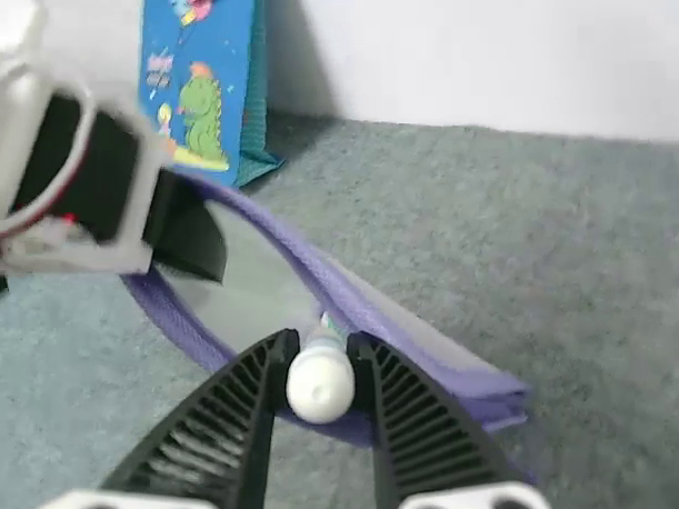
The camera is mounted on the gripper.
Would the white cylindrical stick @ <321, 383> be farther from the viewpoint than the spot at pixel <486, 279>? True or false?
False.
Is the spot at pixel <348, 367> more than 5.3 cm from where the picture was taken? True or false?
True.
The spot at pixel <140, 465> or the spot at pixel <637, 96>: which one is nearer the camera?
The spot at pixel <140, 465>.
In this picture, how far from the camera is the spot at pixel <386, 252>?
About 41.1 cm.
